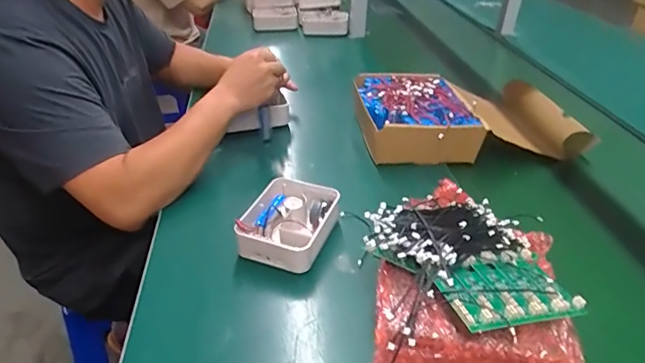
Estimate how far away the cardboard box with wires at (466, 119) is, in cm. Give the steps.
Edge pixels: (364, 140), (595, 137)
Actual span ≈ 41.0 cm
Apparent span = √((595 − 364)² + (140 − 137)²) = 231 px
Focal length ≈ 450 px
Depth = focal length × actual span / apparent span = 450 × 41.0 / 231 = 79.9 cm
